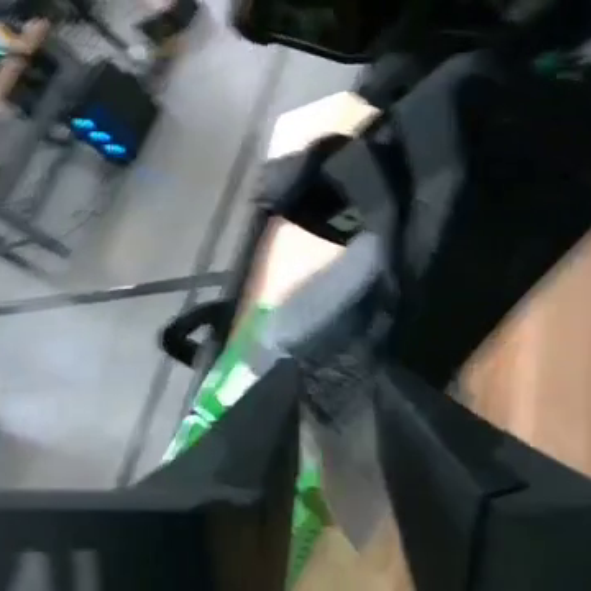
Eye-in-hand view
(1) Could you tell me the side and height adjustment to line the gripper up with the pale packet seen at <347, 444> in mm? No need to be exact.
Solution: Right: 1 mm, down: 14 mm.
